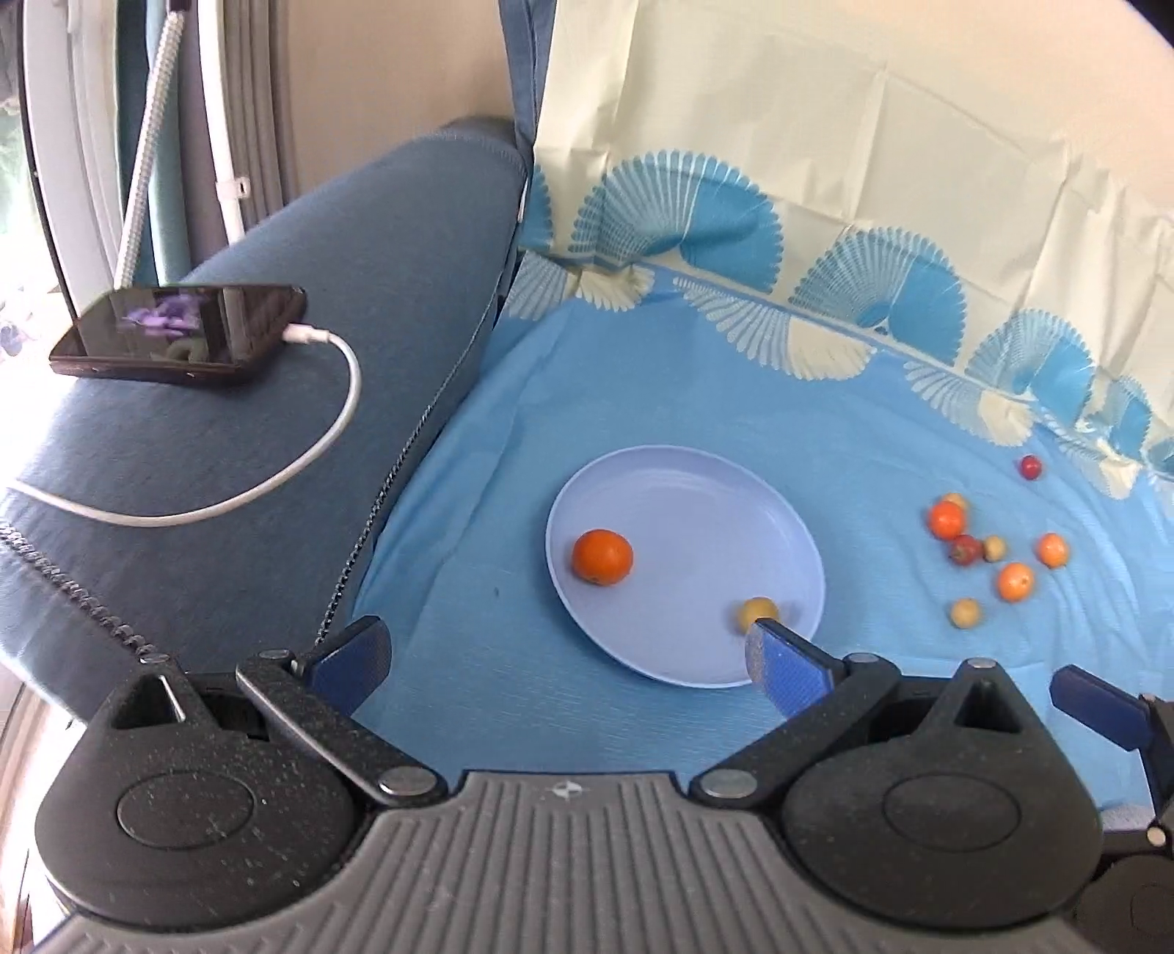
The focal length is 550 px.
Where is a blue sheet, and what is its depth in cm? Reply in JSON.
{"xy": [495, 680], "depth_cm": 29.5}
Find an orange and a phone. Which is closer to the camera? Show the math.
Orange: at (601, 558), depth ≈ 33.0 cm
Phone: at (181, 332), depth ≈ 21.1 cm
Depths: 21.1 < 33.0
Answer: phone
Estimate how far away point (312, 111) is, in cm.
67.5
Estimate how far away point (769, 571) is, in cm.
36.4
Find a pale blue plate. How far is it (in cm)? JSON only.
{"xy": [715, 538], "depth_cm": 38.0}
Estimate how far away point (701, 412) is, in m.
0.48
